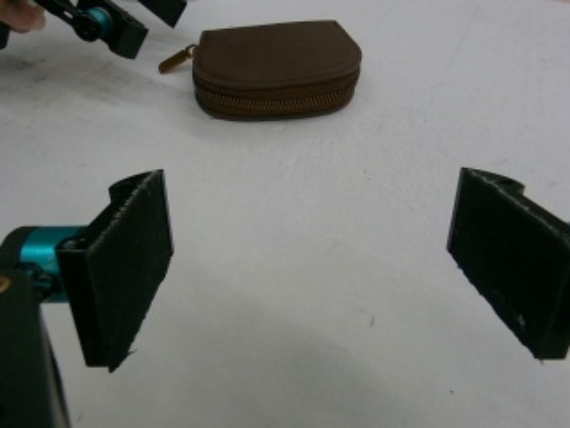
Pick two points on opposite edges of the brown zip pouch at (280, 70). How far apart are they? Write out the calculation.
Real size ≈ 10.1 cm
Endpoints: (194, 77), (360, 64)
Size in the image = √((360 - 194)² + (77 - 64)²) = 167 px
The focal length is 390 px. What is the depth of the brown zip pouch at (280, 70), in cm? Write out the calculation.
Distance = focal length × real size / size in the image = 390 × 10.1 / 167 = 23.6 cm
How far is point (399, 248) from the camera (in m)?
0.17
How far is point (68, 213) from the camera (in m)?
0.19
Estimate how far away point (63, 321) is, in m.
0.15
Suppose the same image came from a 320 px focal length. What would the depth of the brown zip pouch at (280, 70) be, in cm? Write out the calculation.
Distance = focal length × real size / size in the image = 320 × 10.1 / 167 = 19.4 cm
